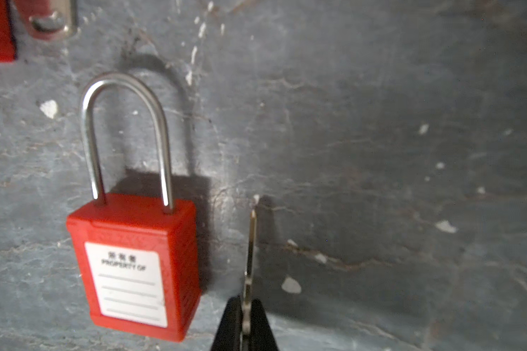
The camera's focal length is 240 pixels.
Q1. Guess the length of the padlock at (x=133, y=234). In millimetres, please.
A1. 86

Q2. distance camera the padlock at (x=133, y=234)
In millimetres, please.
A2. 75

